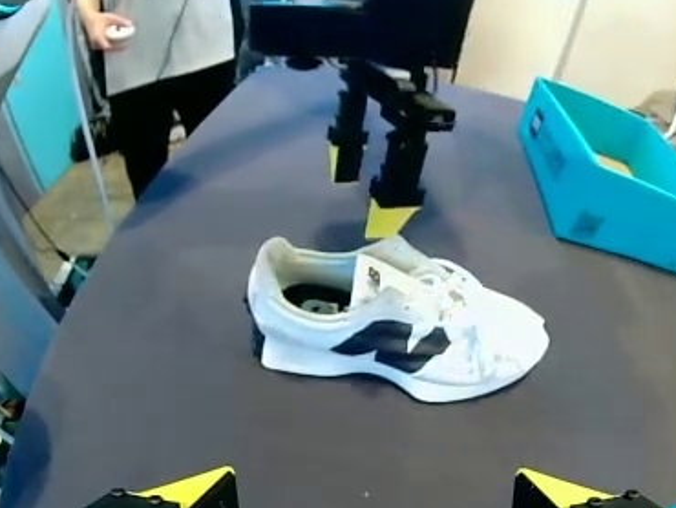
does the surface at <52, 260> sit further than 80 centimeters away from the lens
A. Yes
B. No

A

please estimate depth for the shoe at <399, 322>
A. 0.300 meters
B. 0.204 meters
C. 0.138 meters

A

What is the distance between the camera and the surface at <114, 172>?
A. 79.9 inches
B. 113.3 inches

A

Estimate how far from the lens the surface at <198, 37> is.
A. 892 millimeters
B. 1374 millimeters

A

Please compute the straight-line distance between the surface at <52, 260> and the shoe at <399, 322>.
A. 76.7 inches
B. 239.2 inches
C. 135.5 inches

A

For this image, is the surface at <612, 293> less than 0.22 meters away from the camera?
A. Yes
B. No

B

